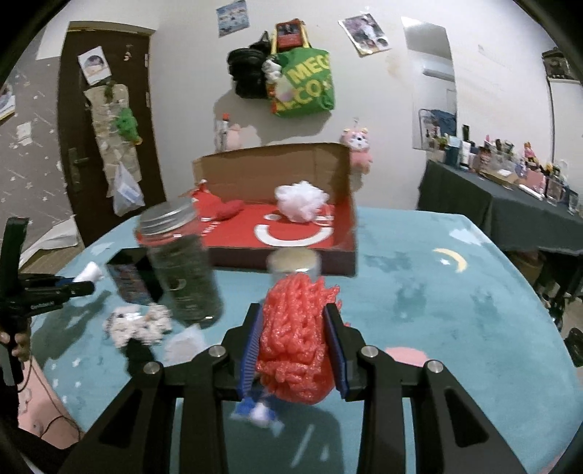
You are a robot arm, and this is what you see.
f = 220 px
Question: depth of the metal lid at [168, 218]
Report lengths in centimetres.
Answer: 15.6 cm.

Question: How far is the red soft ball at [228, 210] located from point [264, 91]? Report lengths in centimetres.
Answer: It comes to 89.6 cm.

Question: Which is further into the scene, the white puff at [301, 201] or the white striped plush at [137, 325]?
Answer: Probably the white puff.

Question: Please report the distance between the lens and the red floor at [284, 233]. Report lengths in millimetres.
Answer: About 384 mm from the camera.

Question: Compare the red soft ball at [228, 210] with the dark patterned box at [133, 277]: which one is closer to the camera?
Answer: The dark patterned box is closer to the camera.

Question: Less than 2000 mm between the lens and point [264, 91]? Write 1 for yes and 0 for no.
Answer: 1

